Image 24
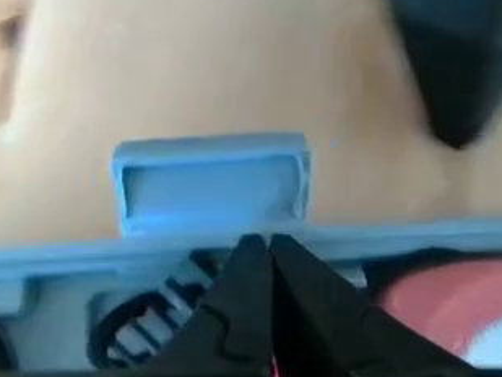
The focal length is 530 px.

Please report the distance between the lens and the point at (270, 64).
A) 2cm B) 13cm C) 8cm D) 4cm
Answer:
B)
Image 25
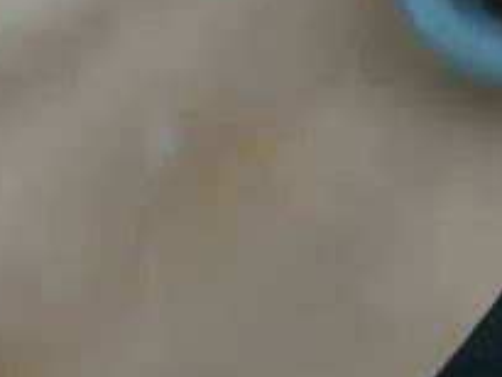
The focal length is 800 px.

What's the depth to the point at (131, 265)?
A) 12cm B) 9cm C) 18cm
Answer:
A)
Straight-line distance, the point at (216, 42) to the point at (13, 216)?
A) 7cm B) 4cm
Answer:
B)
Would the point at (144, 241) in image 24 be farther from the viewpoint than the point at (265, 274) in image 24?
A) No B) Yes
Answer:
B)
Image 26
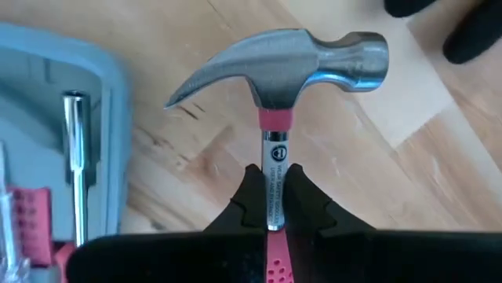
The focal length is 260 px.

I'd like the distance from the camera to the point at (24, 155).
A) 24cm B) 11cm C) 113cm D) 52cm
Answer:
B)
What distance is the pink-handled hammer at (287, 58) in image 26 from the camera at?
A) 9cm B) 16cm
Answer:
A)
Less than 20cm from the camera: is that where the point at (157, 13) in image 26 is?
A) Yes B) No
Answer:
A)
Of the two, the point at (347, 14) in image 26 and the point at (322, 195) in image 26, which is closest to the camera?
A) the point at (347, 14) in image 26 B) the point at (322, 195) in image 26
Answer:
B)
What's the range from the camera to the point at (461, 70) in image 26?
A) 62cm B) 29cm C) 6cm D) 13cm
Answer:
D)
